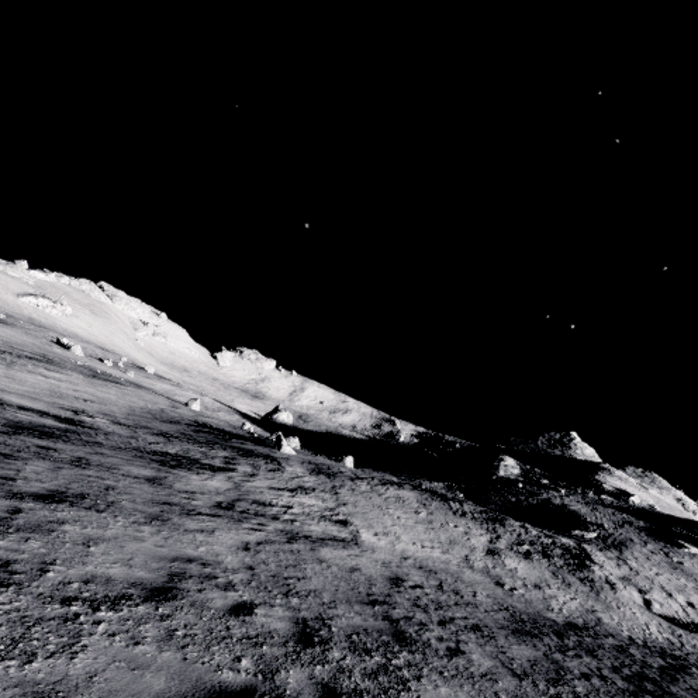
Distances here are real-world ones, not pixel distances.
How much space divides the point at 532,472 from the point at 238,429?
3774 centimetres

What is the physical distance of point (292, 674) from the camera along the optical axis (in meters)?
5.10

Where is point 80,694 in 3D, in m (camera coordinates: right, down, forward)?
(-2.24, 2.90, 3.61)

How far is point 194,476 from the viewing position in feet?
53.8

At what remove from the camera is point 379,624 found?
791 cm

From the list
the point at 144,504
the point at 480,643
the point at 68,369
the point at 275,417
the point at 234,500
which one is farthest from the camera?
the point at 275,417

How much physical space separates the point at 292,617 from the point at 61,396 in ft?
72.7

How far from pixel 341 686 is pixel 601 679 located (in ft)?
23.8

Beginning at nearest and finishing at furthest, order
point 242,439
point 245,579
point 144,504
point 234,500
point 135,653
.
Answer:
point 135,653
point 245,579
point 144,504
point 234,500
point 242,439

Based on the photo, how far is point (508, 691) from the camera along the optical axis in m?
6.75

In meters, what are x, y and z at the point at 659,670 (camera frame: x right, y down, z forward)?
(8.31, 8.67, 11.59)

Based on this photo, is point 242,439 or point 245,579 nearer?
point 245,579

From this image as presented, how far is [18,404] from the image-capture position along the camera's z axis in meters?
17.2

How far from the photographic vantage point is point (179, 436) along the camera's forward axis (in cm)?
2367

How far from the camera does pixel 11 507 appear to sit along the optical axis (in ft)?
24.2

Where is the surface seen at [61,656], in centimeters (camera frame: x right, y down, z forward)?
(-266, 286, 402)

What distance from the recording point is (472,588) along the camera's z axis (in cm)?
1416

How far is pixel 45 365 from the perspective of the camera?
32.4 metres

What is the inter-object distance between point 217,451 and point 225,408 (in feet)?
160

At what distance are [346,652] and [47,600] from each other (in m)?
3.92

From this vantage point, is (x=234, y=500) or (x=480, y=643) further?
(x=234, y=500)

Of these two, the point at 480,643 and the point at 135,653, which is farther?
the point at 480,643

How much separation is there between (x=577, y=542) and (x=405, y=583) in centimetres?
2343
